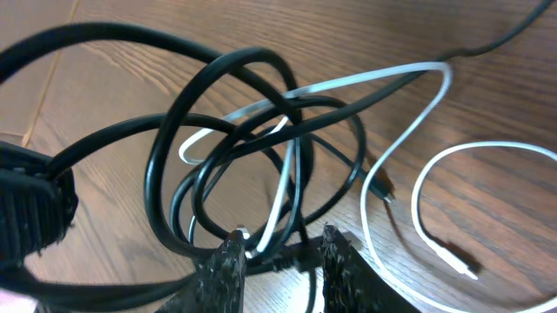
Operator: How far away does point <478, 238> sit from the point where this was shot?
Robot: Depth: 179 mm.
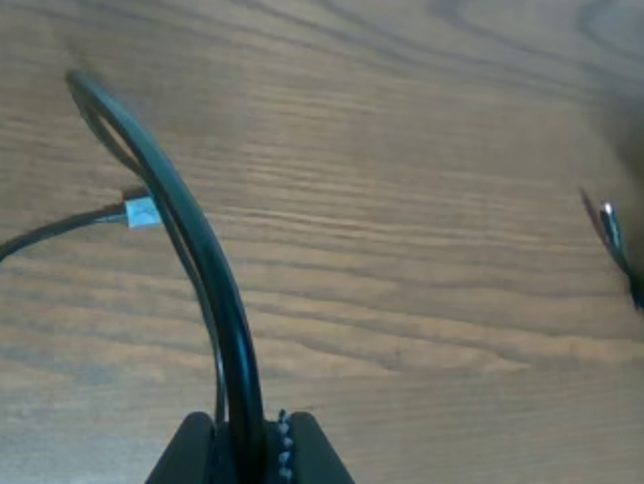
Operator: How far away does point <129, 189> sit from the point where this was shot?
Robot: Depth: 334 mm.
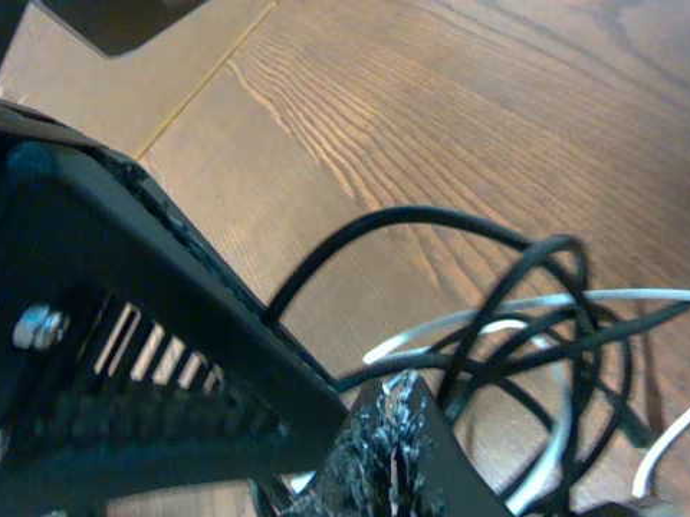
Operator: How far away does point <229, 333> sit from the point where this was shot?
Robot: Depth: 87 mm.
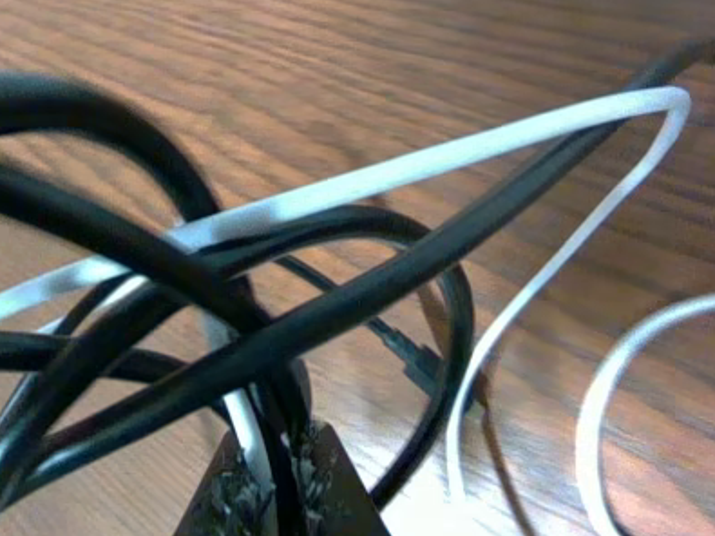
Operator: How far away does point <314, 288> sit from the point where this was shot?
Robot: Depth: 209 mm.
